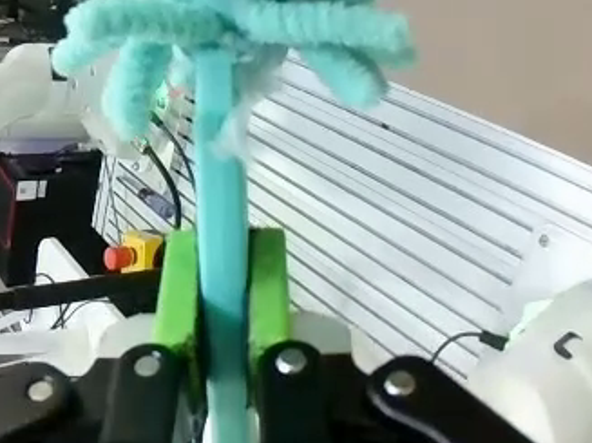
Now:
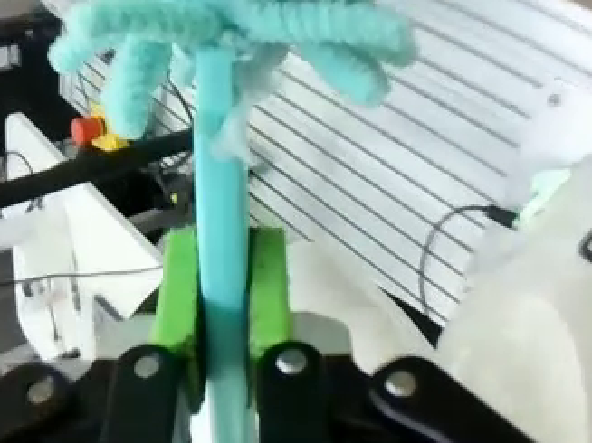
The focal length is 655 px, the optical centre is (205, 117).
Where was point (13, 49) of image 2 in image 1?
[42, 184]
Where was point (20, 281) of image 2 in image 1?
hidden
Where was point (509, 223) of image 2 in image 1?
[500, 346]
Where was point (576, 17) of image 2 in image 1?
[564, 167]
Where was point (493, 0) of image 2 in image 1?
[494, 154]
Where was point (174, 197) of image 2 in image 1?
hidden
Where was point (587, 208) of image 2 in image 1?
[565, 321]
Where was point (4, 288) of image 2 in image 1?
out of view
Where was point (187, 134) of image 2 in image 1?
hidden
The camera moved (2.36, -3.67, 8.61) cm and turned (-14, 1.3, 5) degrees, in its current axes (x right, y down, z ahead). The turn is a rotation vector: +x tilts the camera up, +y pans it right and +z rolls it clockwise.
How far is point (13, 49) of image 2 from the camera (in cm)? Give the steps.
Same point in image 1: (42, 184)
Lens distortion: too large to triangulate
Estimated depth ≈ 229.0 cm
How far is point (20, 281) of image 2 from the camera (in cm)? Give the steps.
Same point in image 1: hidden, so can't triangulate
Estimated depth ≈ 131.0 cm
